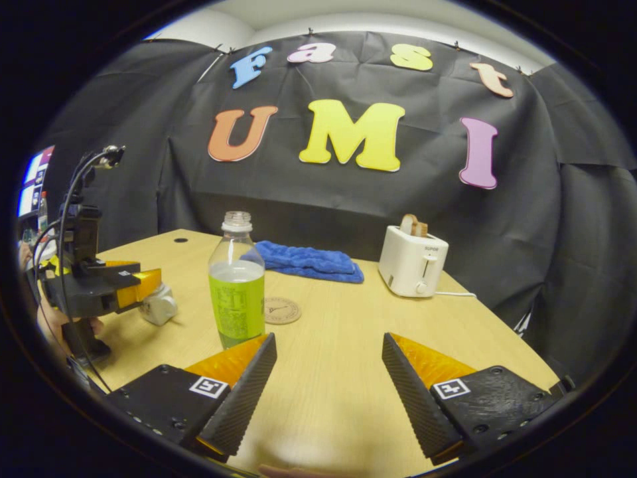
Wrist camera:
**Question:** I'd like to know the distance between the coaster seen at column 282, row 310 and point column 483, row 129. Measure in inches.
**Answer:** Straight line: 36.7 in.

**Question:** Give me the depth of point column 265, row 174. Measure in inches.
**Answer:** I'd say 32.3 in.

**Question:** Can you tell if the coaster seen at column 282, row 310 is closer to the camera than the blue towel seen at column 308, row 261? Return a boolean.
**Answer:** True

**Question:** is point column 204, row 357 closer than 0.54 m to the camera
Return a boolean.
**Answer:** True

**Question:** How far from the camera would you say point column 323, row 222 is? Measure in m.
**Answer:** Roughly 0.775 m from the viewpoint.

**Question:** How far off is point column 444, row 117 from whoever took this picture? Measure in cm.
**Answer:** The camera is 57.1 cm from point column 444, row 117.

